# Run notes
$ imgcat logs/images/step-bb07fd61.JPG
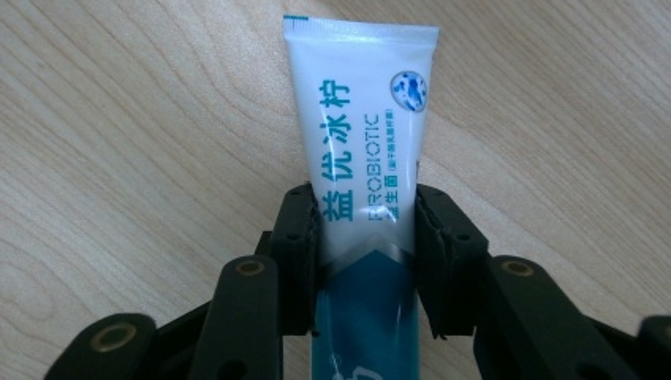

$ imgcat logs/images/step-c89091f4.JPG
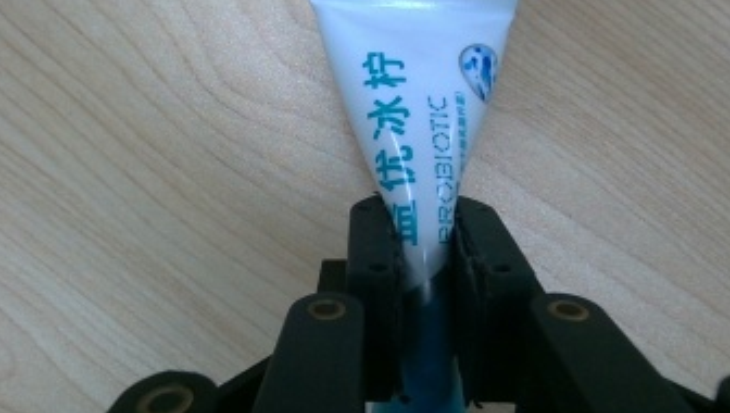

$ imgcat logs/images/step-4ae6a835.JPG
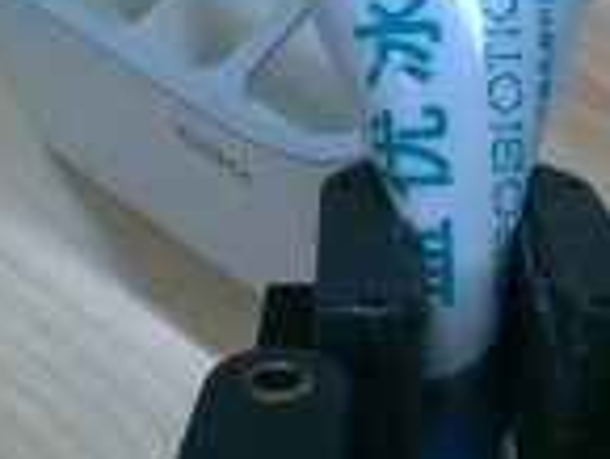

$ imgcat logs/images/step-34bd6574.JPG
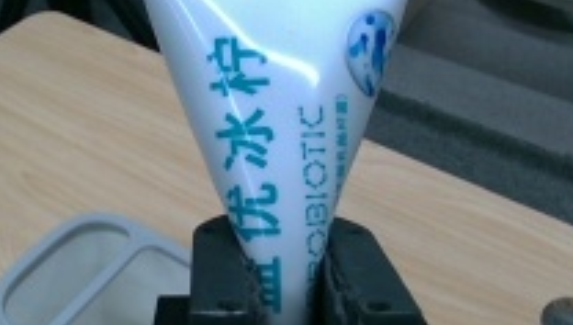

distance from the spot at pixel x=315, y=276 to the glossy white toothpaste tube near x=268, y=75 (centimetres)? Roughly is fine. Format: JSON {"value_cm": 3}
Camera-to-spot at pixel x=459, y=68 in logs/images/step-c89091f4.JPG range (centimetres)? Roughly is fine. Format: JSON {"value_cm": 8}
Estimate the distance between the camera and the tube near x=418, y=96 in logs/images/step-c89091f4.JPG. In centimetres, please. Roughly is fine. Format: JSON {"value_cm": 8}
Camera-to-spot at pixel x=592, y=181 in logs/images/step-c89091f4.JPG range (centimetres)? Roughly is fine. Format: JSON {"value_cm": 12}
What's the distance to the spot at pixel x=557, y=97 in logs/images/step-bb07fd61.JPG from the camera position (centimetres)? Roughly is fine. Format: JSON {"value_cm": 11}
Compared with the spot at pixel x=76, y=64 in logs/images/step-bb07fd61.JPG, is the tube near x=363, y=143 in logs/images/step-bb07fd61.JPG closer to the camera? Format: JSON {"value": true}
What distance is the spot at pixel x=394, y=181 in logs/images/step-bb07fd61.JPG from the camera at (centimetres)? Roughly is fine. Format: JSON {"value_cm": 8}
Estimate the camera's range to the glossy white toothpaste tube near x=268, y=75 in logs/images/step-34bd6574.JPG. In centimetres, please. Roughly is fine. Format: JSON {"value_cm": 8}
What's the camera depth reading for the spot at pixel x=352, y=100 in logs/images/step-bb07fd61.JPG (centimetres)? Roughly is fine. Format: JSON {"value_cm": 8}
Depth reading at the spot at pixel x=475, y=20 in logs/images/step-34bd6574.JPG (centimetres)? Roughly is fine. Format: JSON {"value_cm": 183}
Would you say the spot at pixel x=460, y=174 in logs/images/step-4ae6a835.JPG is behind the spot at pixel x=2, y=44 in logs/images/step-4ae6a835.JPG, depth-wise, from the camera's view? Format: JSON {"value": false}
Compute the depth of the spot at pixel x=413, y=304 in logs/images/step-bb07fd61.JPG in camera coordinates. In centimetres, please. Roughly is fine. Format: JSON {"value_cm": 8}
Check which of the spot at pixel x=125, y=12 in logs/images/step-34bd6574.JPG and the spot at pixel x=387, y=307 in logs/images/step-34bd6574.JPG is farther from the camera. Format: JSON {"value": "spot at pixel x=125, y=12 in logs/images/step-34bd6574.JPG"}
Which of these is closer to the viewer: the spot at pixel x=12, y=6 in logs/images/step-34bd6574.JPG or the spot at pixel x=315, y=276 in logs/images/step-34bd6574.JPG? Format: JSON {"value": "spot at pixel x=315, y=276 in logs/images/step-34bd6574.JPG"}
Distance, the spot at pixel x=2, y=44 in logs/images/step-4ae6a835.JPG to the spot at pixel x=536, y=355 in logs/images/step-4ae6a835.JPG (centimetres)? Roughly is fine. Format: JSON {"value_cm": 19}
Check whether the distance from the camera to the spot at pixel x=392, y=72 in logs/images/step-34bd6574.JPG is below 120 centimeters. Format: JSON {"value": false}
